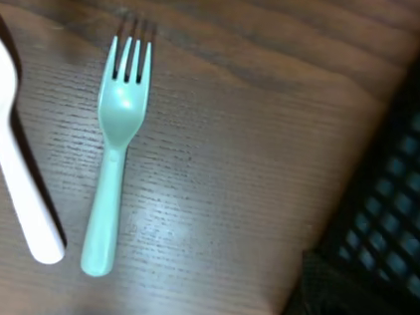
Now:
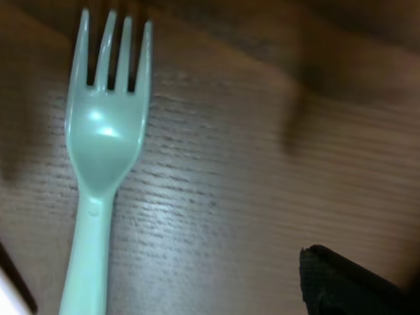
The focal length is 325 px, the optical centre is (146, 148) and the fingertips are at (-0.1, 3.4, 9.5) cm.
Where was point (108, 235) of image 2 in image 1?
[121, 178]
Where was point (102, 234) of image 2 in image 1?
[117, 176]
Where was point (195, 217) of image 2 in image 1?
[178, 169]
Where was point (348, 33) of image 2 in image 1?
[264, 49]
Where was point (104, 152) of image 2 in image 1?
[121, 117]
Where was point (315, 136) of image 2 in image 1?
[251, 112]
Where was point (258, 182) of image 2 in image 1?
[218, 144]
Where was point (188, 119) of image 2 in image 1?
[172, 100]
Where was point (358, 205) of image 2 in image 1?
[284, 161]
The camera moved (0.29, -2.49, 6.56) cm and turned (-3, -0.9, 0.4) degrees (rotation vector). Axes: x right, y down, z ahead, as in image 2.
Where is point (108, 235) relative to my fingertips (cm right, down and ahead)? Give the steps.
In image 1: (121, 178)
Lens distortion: small
Corrected for the turn = (121, 178) rotated by (3, 0.9, -0.4) degrees = (126, 161)
Disparity in y = 161 - 235 = -74 px
Pixels from centre = 161 - 148 = 13 px
Depth = (focal length * move down - pixels from centre * move ahead) / disparity = (325 * (-2.49) - 13 * 6.56) / (-74) = (-809.25 - 85.28) / (-74) = -894.53 / (-74) = 12.1 cm
Right of the camera = (x - centre x) * depth / focal length = (108 - 146) * 12.1 / 325 = -1.4 cm
Down from the camera = (y - centre y) * depth / focal length = (235 - 148) * 12.1 / 325 = 3.2 cm
Offset = (right, down, depth) - fingertips = (-1.4, 3.2, 12.1) - (-0.1, 3.4, 9.5) = (-1.3, -0.2, 2.6) cm
Is that point where the fingertips would close? no
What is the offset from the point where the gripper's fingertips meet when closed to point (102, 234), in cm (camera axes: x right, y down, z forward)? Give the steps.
In image 1: (117, 176)
Lens distortion: small
Corrected for the turn = (117, 176) rotated by (3, 0.9, -0.4) degrees = (122, 159)
Disparity in y = 159 - 234 = -75 px
Pixels from centre = 159 - 148 = 11 px
Depth = (focal length * move down - pixels from centre * move ahead) / disparity = (325 * (-2.49) - 11 * 6.56) / (-75) = (-809.25 - 72.16) / (-75) = -881.41 / (-75) = 11.8 cm
Right of the camera = (x - centre x) * depth / focal length = (102 - 146) * 11.8 / 325 = -1.6 cm
Down from the camera = (y - centre y) * depth / focal length = (234 - 148) * 11.8 / 325 = 3.1 cm
Offset = (right, down, depth) - fingertips = (-1.6, 3.1, 11.8) - (-0.1, 3.4, 9.5) = (-1.5, -0.3, 2.3) cm
Is that point where the fingertips would close? no
